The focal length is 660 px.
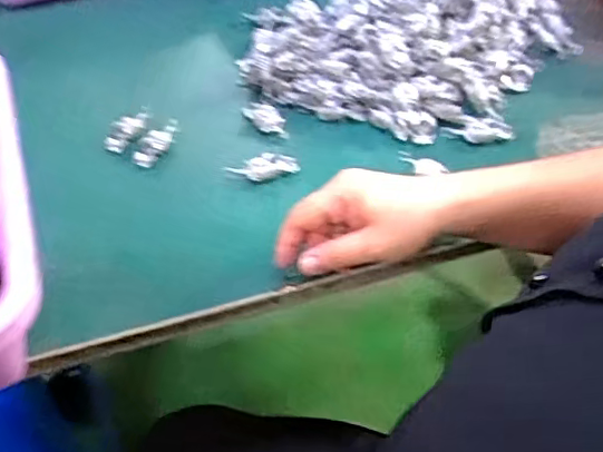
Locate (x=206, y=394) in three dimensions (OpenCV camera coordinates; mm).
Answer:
(-172, 307, 1192)

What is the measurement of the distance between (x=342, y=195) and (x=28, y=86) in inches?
15.26

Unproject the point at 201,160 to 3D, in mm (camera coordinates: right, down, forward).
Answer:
(-84, -55, 556)

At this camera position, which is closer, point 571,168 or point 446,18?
point 571,168

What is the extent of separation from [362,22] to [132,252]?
0.313 m

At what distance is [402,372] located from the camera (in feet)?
4.153

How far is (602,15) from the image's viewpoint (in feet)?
2.340

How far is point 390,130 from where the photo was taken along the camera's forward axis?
0.583 meters

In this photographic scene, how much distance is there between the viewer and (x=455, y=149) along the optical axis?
22.36 inches

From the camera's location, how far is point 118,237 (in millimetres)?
493

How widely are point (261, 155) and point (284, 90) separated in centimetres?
9.7

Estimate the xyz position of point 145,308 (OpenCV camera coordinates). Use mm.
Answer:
(-110, 59, 466)

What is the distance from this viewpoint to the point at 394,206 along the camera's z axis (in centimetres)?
43.4

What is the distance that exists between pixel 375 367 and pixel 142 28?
2.588 feet

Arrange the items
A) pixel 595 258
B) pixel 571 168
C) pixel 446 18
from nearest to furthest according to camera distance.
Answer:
1. pixel 595 258
2. pixel 571 168
3. pixel 446 18

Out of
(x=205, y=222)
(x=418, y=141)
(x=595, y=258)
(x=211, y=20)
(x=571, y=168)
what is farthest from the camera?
(x=211, y=20)

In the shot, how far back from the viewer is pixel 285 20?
710 mm

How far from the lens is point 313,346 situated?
1.209 metres

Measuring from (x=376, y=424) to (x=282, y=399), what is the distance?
0.654 ft

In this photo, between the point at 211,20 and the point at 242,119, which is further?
the point at 211,20

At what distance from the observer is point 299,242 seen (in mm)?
447

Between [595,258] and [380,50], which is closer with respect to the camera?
[595,258]

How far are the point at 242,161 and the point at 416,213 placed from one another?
0.574 ft
